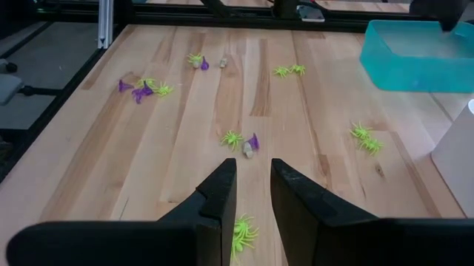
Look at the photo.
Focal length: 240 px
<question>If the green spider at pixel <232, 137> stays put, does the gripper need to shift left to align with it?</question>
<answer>Yep.</answer>
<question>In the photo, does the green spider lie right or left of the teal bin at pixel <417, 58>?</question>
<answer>Left.</answer>
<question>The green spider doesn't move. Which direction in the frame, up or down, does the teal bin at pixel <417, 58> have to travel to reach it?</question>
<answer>Down.</answer>
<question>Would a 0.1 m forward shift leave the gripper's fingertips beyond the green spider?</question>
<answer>Nope.</answer>
